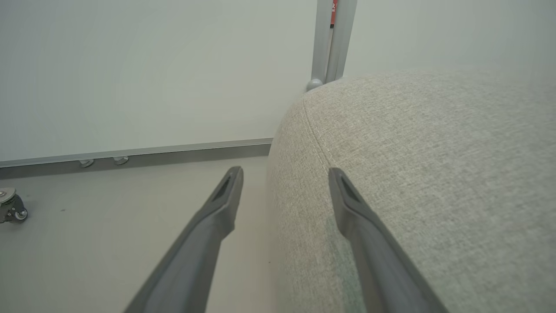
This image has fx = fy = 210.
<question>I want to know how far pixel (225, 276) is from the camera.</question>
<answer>About 394 mm.</answer>
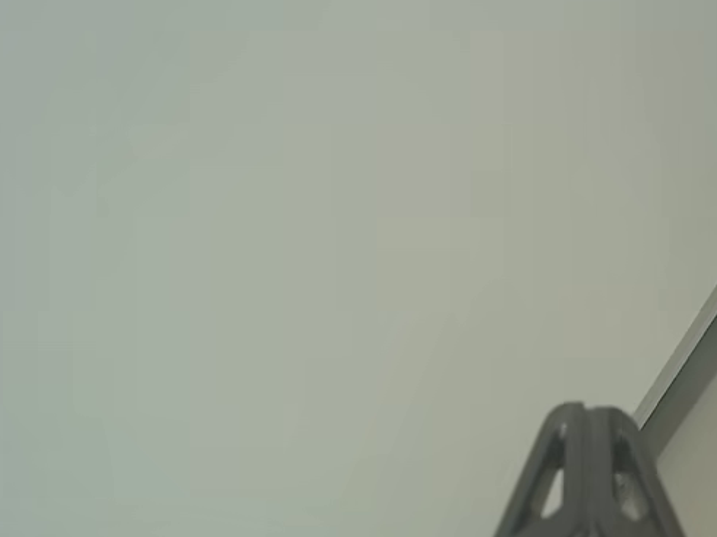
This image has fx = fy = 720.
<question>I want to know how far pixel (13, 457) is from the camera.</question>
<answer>About 812 mm.</answer>
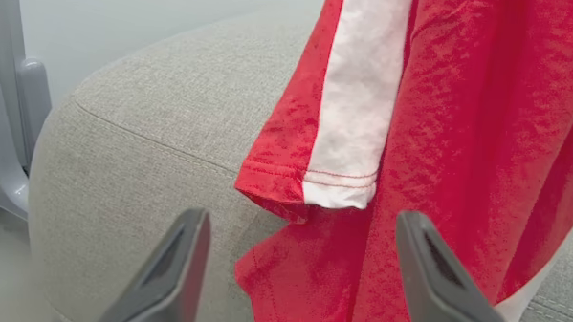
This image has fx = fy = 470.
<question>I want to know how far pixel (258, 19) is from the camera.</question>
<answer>About 560 mm.</answer>
